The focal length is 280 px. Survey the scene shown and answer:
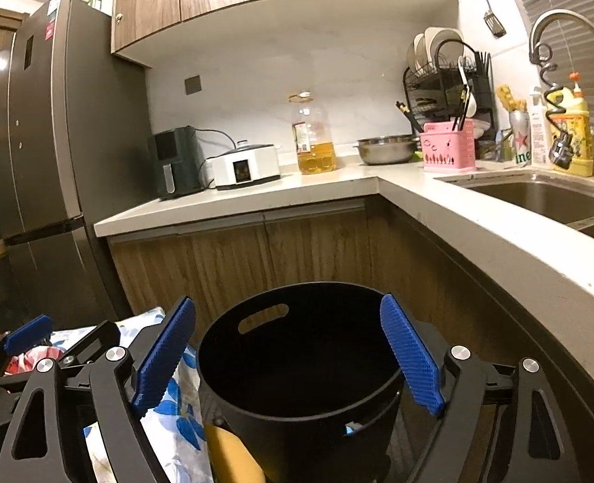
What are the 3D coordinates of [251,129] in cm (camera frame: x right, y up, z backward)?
(-21.5, 52.8, -121.8)

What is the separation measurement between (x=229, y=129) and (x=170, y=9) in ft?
2.17

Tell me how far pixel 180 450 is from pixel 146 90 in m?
1.55

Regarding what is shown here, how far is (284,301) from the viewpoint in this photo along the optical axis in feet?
1.25

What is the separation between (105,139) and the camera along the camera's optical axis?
0.87 meters

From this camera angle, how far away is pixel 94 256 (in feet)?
2.61

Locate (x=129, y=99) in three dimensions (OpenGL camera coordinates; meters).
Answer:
(-0.797, 0.669, -1.008)

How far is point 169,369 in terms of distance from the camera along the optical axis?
85mm

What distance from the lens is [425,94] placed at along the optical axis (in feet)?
3.56

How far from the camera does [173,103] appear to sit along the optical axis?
119.2 centimetres

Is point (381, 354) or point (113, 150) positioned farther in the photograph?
point (113, 150)

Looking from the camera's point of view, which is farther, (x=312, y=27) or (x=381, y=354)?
(x=312, y=27)

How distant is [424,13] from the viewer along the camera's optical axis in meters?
0.88

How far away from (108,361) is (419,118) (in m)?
1.40

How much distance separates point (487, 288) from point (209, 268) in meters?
0.77

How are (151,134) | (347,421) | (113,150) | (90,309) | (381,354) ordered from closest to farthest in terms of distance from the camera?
(347,421), (381,354), (90,309), (113,150), (151,134)

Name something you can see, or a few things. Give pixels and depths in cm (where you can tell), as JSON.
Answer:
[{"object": "sink", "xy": [542, 200]}, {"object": "bin", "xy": [314, 449], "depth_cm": 18.8}, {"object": "fridge", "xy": [43, 141]}]

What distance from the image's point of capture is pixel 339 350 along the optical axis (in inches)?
15.20
